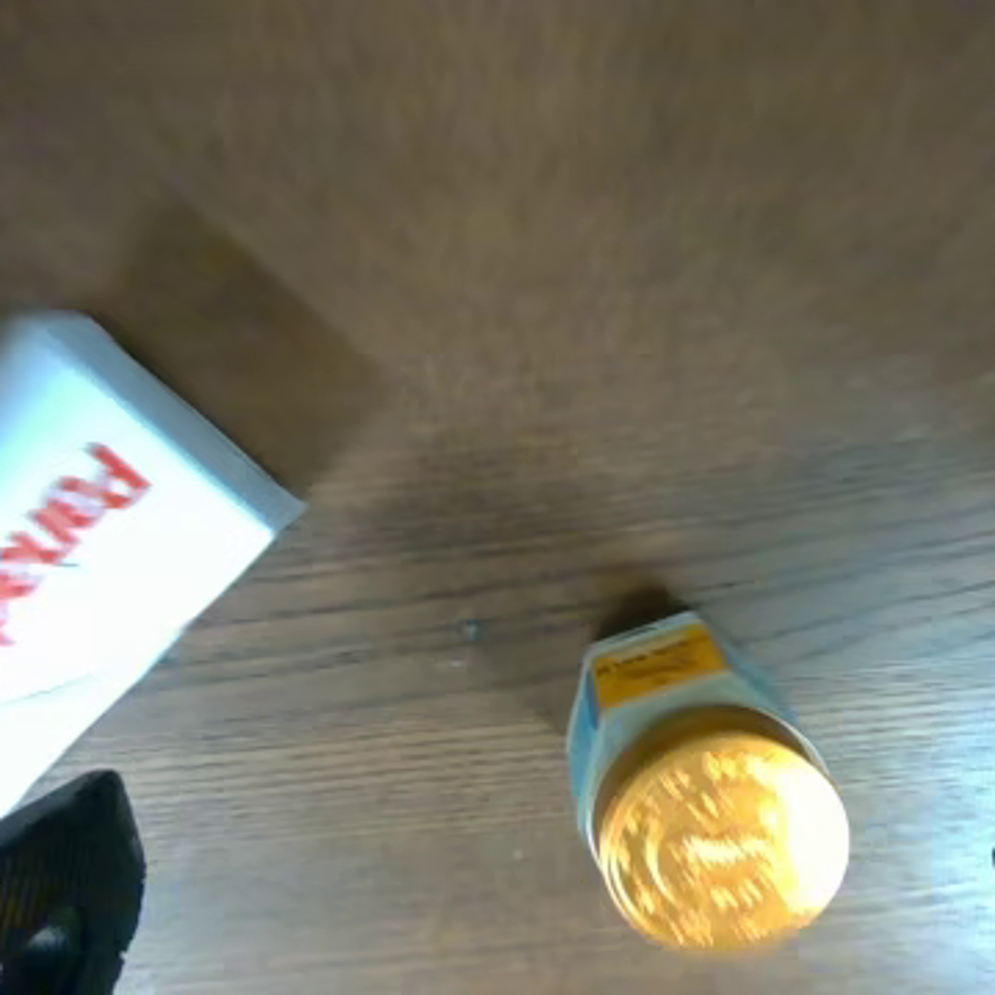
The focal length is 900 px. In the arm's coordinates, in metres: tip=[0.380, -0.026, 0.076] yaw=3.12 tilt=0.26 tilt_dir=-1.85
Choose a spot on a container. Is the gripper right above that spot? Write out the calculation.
Container: pixel (703, 791)
Where the gripper would land: (547, 578)
Error right in the image: about 0.022 m
Error up in the image: about -0.019 m
Image right, in the arm's axes = (cos(yaw), sin(yaw)) = (cos(3.12), sin(3.12)) = (-1.000, 0.022)
Image up, in the arm's axes = (-sin(yaw), cos(yaw)) = (-0.022, -1.000)
Move = error right * image right + error up * image up = 0.022 * (-1.000, 0.022) + (-0.019) * (-0.022, -1.000) = (-0.022, 0.019) m
New position = tip + move = (0.380, -0.026) + (-0.022, 0.019) = (0.358, -0.007) m
Distance to move = sqrt((-0.022)^2 + 0.019^2) = 0.029 m
Lined up (within 0.02 m)? 0.029 >= 0.02, so no
